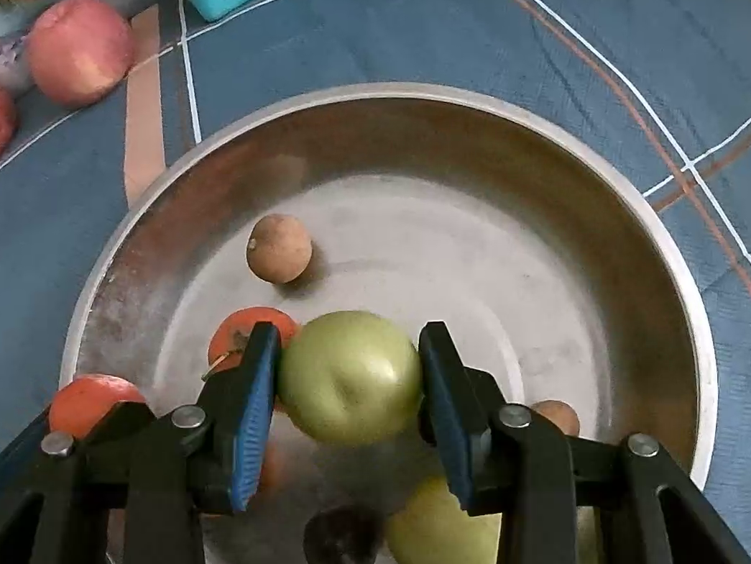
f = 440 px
In image terms, the vertical direction the steel bowl located at x=448, y=205 must move to reach the green fruit located at x=348, y=371 is down.
Along the camera's depth axis, the green fruit located at x=348, y=371 relative to the steel bowl located at x=448, y=205 is closer.
